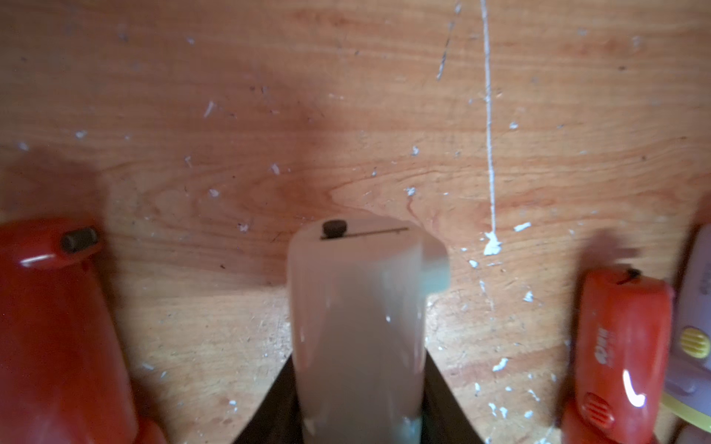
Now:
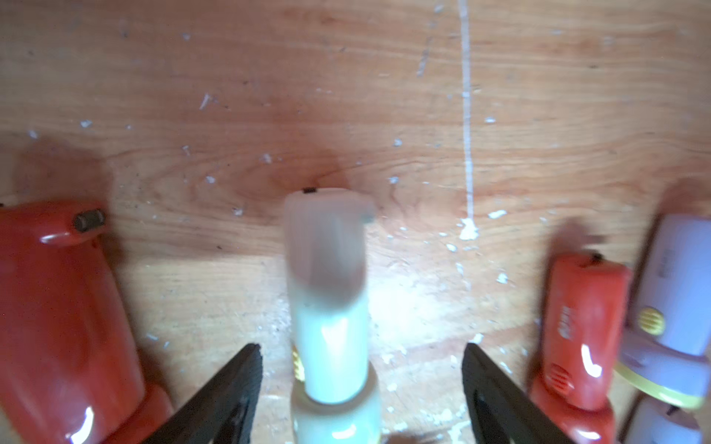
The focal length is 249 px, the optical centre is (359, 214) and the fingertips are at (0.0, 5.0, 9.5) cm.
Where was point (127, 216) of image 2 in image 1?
[124, 233]
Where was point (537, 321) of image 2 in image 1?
[567, 343]
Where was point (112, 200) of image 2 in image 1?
[107, 217]
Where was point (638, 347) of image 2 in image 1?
[681, 372]
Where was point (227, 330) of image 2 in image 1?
[229, 358]
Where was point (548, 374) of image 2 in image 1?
[583, 404]
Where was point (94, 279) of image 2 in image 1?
[82, 305]
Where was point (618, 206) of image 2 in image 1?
[652, 217]
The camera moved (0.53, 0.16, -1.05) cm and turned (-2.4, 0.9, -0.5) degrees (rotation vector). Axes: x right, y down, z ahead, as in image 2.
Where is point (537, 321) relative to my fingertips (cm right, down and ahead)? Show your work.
Same point in image 1: (567, 343)
Lens distortion: small
Corrected for the turn = (567, 343) rotated by (2.4, -0.9, 0.5) degrees = (555, 330)
Parallax in x = 555 - 537 = 18 px
Pixels from centre = 555 - 359 = 196 px
Depth = (focal length × move right - pixels from centre × move ahead) / parallax = (249 × 0.53 - 196 × (-1.05)) / 18 = (131.97 - (-205.8)) / 18 = 337.77 / 18 = 18.8 cm
Right of the camera ≈ 13.4 cm
Down from the camera ≈ 7.6 cm
From the fingertips = (right, down, depth) - fingertips = (13.4, 7.6, 18.8) - (0.0, 5.0, 9.5) = (13.4, 2.6, 9.3) cm
Would closing now pinch that exact spot? no
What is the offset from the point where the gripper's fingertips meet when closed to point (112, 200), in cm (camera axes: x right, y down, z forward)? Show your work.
Same point in image 1: (107, 217)
Lens distortion: small
Corrected for the turn = (107, 217) rotated by (2.4, -0.9, 0.5) degrees = (99, 204)
Parallax in x = 99 - 112 = -13 px
Pixels from centre = 99 - 359 = -260 px
Depth = (focal length × move right - pixels from centre × move ahead) / parallax = (249 × 0.53 - (-260) × (-1.05)) / (-13) = (131.97 - 273) / (-13) = -141.03 / (-13) = 10.8 cm
Right of the camera = (x - centre x) × depth / focal length = (112 - 359) × 10.8 / 249 = -10.7 cm
Down from the camera = (y - centre y) × depth / focal length = (200 - 214) × 10.8 / 249 = -0.6 cm
From the fingertips = (right, down, depth) - fingertips = (-10.7, -0.6, 10.8) - (0.0, 5.0, 9.5) = (-10.7, -5.6, 1.3) cm
Would closing now pinch that exact spot? no
